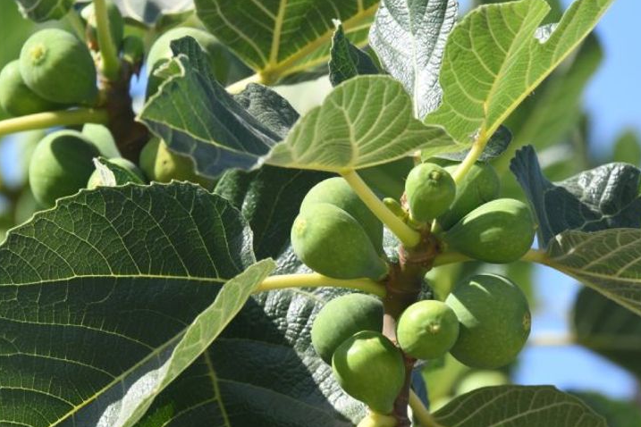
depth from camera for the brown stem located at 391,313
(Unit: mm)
684 mm

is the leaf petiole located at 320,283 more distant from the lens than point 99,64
no

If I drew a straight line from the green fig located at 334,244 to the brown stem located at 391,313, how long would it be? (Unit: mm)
45 mm

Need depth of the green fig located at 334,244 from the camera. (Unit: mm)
654 mm

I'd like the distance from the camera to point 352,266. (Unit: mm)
660 mm

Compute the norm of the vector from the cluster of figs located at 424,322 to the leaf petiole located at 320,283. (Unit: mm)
58 mm

